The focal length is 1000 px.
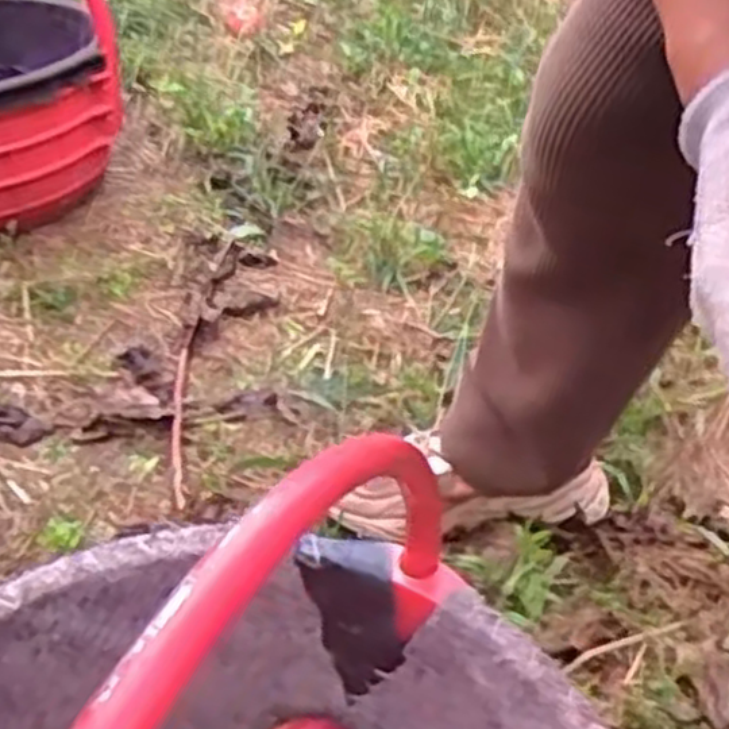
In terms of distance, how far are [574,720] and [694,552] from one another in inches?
15.45

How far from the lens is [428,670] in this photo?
0.582 meters

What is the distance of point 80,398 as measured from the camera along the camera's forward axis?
950mm

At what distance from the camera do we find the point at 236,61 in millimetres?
1596

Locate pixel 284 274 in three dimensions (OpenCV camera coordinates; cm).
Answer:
(-9.1, -10.6, 115.1)

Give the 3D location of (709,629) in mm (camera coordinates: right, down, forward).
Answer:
(269, 204, 784)

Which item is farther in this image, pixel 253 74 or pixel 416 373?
pixel 253 74

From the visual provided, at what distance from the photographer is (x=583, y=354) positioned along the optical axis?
64.6 cm

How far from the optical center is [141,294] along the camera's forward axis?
42.94 inches

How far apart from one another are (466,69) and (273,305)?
66.3 centimetres

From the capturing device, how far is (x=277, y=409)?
96.5cm

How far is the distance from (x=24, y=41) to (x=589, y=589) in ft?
3.275

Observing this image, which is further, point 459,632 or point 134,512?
point 134,512

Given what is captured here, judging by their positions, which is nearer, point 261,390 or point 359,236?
point 261,390

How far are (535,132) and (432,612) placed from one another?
0.273 metres

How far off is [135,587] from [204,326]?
20.29 inches

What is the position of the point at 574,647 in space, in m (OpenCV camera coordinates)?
(0.158, 0.210, 0.761)

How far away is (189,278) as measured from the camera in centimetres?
111.7

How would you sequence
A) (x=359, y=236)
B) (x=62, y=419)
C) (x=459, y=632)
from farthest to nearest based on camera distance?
(x=359, y=236) > (x=62, y=419) > (x=459, y=632)

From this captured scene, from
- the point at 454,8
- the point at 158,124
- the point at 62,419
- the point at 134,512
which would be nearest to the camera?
the point at 134,512

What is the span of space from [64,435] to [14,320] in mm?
188

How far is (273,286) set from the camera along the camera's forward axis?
1128 mm

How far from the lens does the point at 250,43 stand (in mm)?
1649
